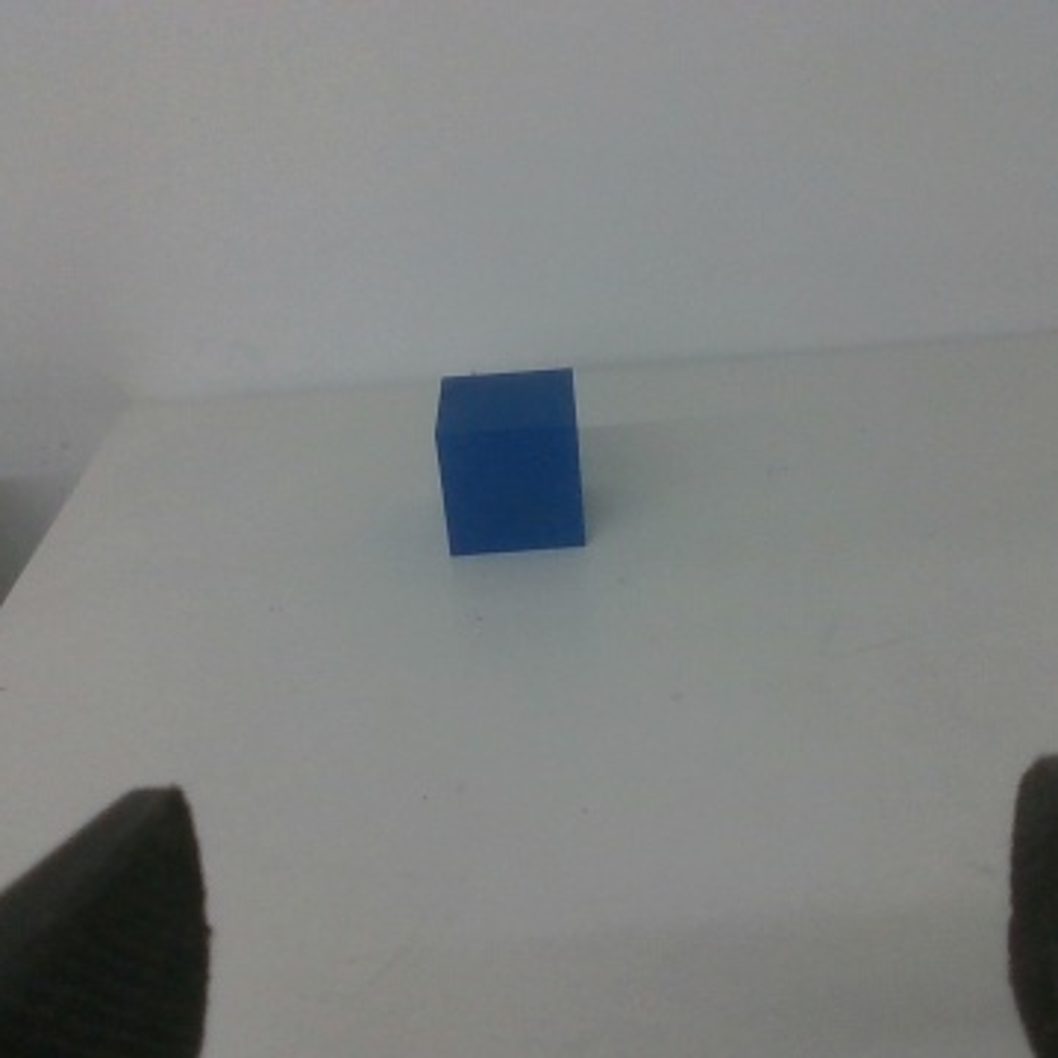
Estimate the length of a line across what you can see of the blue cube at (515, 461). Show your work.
Actual size ≈ 4.9 cm
Endpoints: (440, 467), (578, 457)
Size in pixels = √((578 - 440)² + (467 - 457)²) = 138 px
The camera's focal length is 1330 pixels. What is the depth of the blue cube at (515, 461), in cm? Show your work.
Depth = focal length × actual size / size in pixels = 1330 × 4.9 / 138 = 47.2 cm
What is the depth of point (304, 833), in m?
0.37
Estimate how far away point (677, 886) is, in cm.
34.1
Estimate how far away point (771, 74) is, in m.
0.57
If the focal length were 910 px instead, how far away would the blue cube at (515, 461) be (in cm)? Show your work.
Depth = focal length × actual size / size in pixels = 910 × 4.9 / 138 = 32.3 cm
